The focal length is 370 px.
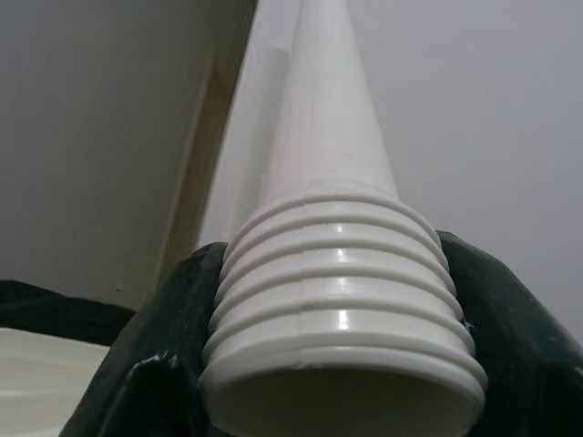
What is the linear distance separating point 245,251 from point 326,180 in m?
0.021

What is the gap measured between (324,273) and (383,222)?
0.015 m

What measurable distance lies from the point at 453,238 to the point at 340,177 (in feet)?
0.093

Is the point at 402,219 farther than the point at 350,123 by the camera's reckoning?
No

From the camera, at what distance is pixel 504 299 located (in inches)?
2.47

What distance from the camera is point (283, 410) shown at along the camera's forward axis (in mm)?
62

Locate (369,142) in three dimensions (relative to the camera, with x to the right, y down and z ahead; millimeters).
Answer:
(19, -18, 91)

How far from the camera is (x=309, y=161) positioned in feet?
0.271

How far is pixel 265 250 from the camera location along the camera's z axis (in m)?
0.063

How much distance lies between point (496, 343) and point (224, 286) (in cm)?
4.7

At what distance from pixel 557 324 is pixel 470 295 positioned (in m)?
0.013

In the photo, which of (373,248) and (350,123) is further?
(350,123)

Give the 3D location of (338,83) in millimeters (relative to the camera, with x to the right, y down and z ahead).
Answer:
(14, -39, 110)

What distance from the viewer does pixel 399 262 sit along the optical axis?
0.060m

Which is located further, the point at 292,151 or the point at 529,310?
the point at 292,151

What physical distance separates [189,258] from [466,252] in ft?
0.189

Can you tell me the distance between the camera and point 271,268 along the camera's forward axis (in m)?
0.060

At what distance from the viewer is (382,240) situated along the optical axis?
0.198 ft

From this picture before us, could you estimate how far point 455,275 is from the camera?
72 millimetres

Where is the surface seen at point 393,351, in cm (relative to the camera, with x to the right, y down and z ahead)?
(1.4, 1.9, 5.1)

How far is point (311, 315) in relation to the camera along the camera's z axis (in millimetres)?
53
